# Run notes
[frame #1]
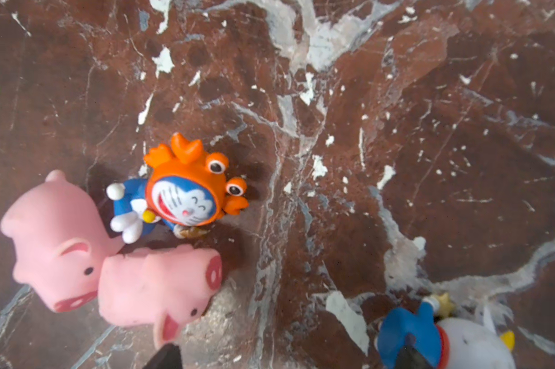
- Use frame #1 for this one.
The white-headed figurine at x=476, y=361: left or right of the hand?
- Right.
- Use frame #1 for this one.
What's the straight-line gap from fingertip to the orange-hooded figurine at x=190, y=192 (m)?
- 0.059 m.
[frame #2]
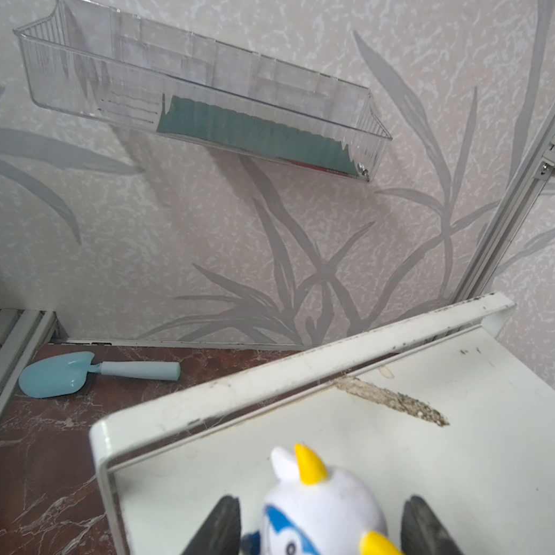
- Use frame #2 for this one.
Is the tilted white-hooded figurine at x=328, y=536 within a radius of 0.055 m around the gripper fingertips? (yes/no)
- Yes.
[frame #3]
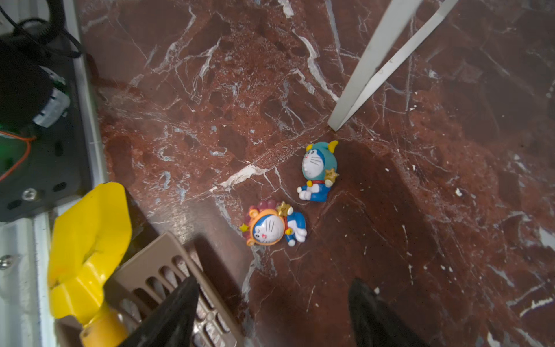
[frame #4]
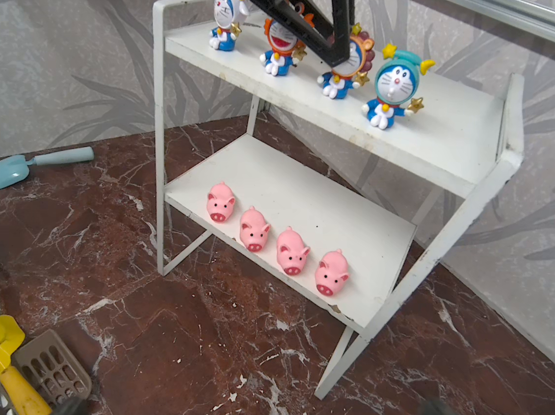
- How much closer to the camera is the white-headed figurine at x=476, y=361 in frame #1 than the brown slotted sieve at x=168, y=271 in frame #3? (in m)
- 0.050 m.
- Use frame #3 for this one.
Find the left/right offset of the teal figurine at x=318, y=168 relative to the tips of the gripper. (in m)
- 0.040 m to the right.
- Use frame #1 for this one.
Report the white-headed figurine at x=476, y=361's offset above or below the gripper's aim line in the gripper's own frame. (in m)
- 0.007 m down.
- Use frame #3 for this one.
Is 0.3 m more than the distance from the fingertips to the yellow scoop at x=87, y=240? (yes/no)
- Yes.
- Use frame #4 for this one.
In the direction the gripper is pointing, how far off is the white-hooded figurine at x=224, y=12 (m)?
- 0.260 m.
